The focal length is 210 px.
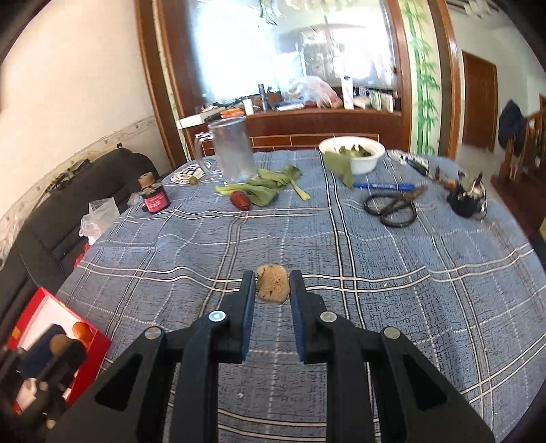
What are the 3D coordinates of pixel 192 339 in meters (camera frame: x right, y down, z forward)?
(-0.028, 0.041, 0.063)

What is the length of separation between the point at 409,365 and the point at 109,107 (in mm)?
1740

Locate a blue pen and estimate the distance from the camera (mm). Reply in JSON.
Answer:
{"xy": [382, 186], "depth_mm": 358}

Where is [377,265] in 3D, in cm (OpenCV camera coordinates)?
(13.1, 5.0, 23.2)

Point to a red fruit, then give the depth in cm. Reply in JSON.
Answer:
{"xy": [241, 200], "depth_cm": 36.7}

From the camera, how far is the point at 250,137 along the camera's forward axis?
96.8 centimetres

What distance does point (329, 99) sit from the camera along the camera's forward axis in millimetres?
751

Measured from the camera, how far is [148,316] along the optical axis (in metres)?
0.21

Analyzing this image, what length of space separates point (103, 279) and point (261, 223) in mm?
301

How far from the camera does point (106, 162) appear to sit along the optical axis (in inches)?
36.98

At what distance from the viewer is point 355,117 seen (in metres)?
0.73

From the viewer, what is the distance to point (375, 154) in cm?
41.0

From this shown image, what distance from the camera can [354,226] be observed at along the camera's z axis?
0.29 meters

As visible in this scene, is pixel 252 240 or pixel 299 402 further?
pixel 252 240

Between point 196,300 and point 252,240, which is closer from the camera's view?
point 196,300

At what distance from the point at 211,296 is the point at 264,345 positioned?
87 mm

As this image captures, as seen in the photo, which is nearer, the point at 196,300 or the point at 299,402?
the point at 299,402

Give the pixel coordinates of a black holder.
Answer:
(466, 201)

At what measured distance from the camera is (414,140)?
80.4 cm

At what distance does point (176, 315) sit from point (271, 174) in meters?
0.33
